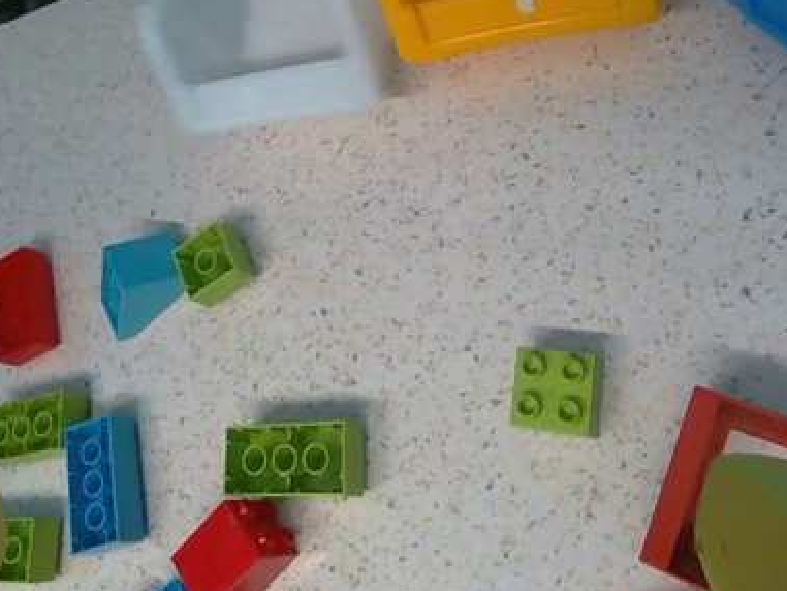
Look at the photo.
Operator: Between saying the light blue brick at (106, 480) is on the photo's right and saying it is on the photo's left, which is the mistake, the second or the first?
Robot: the first
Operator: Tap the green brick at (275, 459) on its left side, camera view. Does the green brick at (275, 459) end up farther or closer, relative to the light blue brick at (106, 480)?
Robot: farther
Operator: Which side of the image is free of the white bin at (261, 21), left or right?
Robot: right
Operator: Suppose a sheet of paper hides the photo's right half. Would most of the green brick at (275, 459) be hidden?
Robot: no
